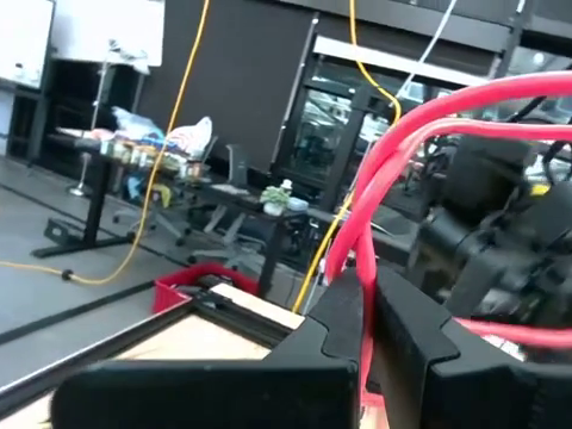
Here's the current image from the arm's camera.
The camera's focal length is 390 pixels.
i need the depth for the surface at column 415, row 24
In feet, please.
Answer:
Close to 10.9 feet.
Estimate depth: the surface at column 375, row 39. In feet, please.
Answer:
I'd say 11.3 feet.
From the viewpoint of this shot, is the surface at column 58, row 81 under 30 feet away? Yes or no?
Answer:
Yes.
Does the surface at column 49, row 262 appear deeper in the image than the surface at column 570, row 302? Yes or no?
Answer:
Yes.
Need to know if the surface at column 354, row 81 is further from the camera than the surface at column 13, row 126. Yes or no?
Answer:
No.
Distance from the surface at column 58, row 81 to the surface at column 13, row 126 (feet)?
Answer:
approx 2.9 feet
